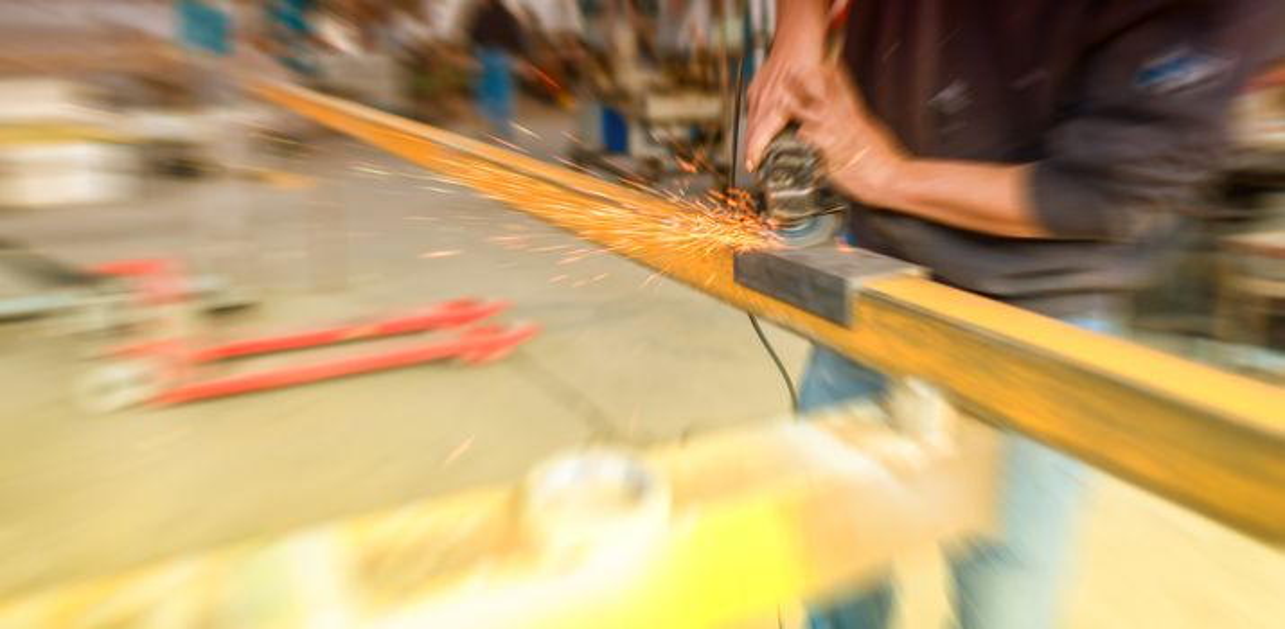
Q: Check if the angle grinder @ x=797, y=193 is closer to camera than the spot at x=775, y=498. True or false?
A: False
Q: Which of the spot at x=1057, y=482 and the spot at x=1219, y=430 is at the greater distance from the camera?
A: I'd go with the spot at x=1057, y=482.
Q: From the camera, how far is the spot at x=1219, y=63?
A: It's roughly 968 millimeters from the lens.
